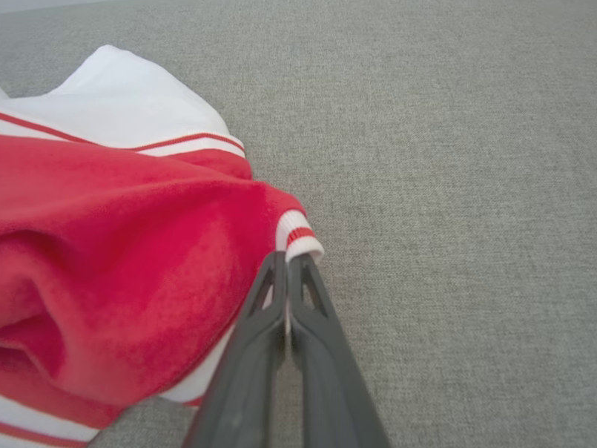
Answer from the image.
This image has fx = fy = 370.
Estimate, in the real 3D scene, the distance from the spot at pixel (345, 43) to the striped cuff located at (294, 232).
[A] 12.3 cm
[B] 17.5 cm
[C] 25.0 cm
B
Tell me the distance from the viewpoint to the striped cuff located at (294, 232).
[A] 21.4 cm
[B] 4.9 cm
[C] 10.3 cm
C
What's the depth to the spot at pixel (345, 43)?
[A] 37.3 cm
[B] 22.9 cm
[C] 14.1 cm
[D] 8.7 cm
B
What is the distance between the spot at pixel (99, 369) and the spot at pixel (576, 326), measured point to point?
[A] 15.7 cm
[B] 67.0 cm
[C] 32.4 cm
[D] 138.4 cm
A
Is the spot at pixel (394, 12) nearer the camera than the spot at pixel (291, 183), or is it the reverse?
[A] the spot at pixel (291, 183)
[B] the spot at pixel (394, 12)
A
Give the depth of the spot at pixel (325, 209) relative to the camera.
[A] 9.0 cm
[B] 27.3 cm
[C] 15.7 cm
C
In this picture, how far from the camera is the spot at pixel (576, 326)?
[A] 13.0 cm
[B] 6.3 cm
A
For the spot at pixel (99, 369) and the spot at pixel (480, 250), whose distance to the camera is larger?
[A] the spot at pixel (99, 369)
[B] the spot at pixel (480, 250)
B
